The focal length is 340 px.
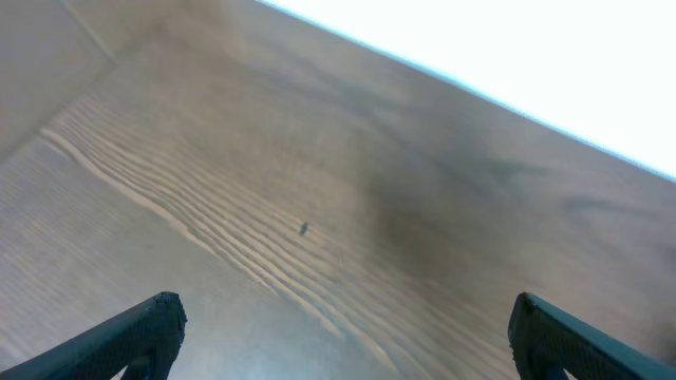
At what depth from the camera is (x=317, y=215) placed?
0.387 m

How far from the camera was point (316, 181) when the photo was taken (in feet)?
1.332

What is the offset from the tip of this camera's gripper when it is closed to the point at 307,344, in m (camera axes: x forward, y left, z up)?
(0.237, 0.031, -0.116)

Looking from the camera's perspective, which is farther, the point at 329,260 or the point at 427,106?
the point at 427,106

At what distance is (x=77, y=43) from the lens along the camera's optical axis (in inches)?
17.35

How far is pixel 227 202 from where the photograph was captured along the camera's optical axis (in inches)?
15.50

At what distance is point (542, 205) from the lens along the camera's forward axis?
15.51 inches

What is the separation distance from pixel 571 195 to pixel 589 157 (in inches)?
2.51

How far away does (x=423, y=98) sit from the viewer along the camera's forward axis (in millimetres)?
457

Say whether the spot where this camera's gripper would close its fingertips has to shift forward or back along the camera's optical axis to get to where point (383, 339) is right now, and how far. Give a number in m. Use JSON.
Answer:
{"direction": "forward", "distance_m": 0.239}

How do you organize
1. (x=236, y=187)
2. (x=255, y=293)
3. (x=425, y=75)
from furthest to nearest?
(x=425, y=75) > (x=236, y=187) > (x=255, y=293)

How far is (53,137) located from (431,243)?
0.482 metres

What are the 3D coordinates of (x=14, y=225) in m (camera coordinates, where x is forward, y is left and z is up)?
(0.381, 0.366, -0.039)

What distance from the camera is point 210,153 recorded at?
0.421m

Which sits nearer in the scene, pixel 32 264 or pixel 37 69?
pixel 32 264

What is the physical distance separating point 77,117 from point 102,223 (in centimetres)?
16.3

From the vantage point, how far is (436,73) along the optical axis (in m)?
0.475

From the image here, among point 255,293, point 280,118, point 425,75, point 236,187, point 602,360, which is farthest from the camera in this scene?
point 425,75

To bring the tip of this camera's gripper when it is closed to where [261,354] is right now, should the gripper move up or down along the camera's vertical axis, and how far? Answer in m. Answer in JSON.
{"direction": "down", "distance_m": 0.124}

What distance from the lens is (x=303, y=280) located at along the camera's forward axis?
0.358 metres

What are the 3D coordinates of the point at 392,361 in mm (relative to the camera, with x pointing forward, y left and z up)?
(326, -49, -163)

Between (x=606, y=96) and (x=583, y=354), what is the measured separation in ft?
1.337

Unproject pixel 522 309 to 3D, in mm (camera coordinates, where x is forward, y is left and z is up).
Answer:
(92, -49, -32)

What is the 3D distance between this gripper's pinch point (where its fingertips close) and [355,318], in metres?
0.265

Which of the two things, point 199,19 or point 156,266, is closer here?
point 156,266

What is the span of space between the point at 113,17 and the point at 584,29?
566 millimetres

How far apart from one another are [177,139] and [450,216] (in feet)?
1.127
